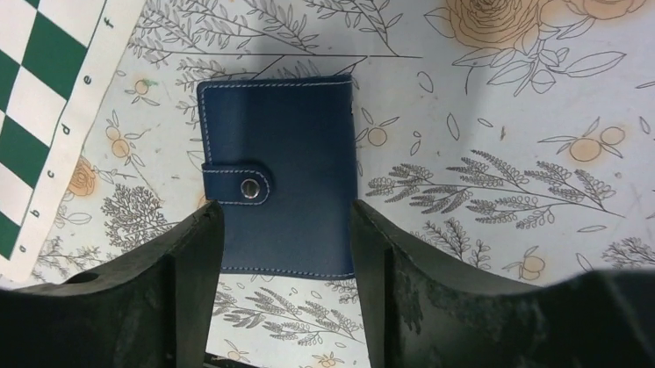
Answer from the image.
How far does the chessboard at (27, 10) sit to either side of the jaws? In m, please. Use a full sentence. The off-center distance of the chessboard at (27, 10) from the gripper centerline is 0.148 m to the left.
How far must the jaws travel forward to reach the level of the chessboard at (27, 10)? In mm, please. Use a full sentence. Measured along the approach axis, the fingertips are short of the chessboard at (27, 10) by 122 mm.
